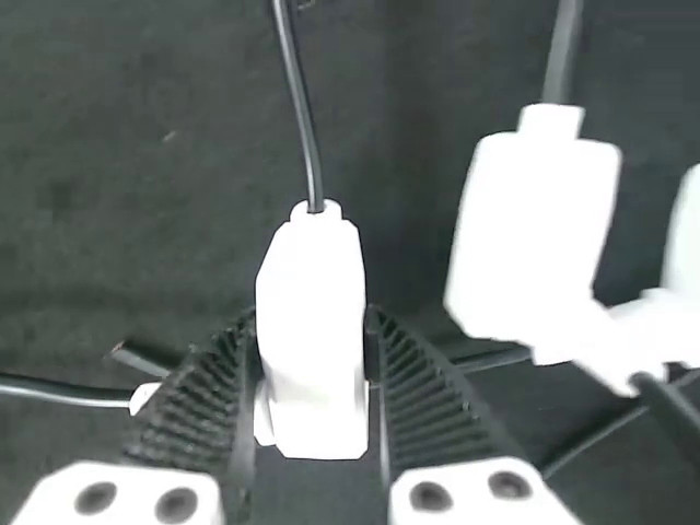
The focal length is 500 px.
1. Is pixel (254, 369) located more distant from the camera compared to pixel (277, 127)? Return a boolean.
False
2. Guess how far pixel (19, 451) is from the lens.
Around 174 millimeters
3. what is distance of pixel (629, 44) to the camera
Around 121 millimeters
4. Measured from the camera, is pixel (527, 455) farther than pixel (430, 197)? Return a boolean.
True
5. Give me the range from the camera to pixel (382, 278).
Around 144 millimeters
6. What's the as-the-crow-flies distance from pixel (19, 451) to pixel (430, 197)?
Around 166 millimeters
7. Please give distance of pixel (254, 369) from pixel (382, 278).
Around 49 millimeters
